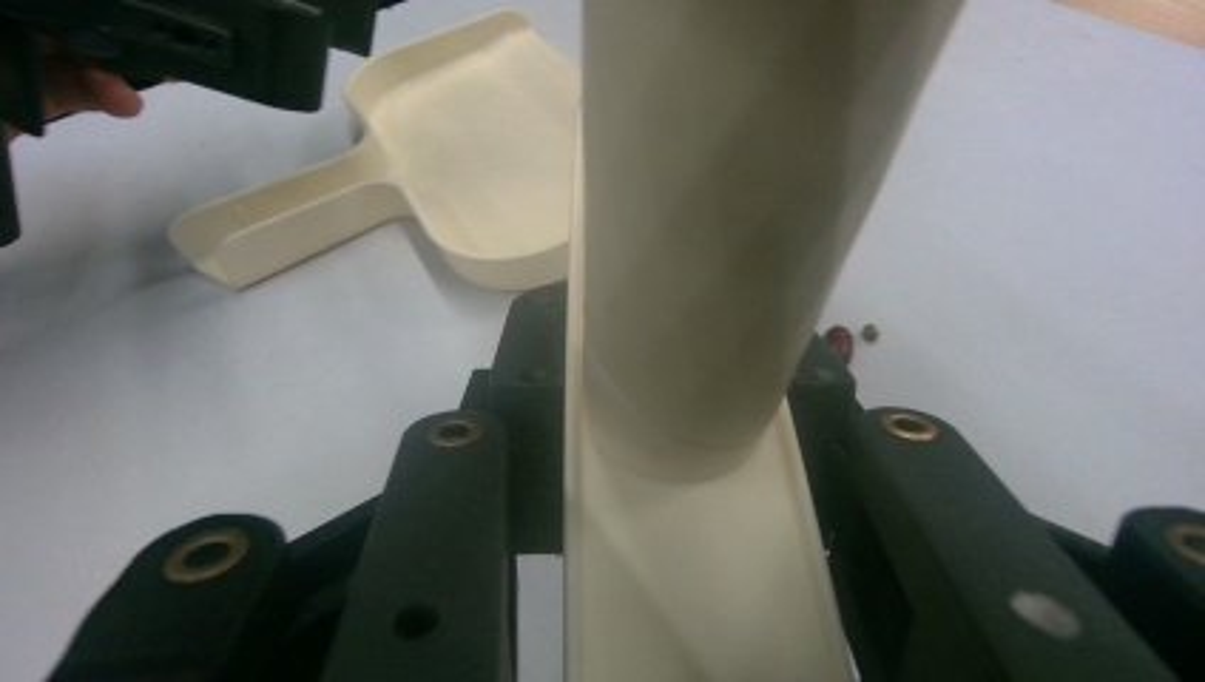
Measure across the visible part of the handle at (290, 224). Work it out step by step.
Physical size ≈ 3.0 cm
Edges: (272, 184), (305, 256)
Size in the image = √((305 - 272)² + (256 - 184)²) = 79 px
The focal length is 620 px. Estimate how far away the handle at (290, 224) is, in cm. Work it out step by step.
Distance = focal length · physical size / size in the image = 620 · 3.0 / 79 = 23.5 cm
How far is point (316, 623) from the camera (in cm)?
6.1
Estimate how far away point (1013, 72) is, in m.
0.25
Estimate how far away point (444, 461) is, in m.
0.07
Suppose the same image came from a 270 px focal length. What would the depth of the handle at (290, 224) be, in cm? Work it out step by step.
Distance = focal length · physical size / size in the image = 270 · 3.0 / 79 = 10.3 cm
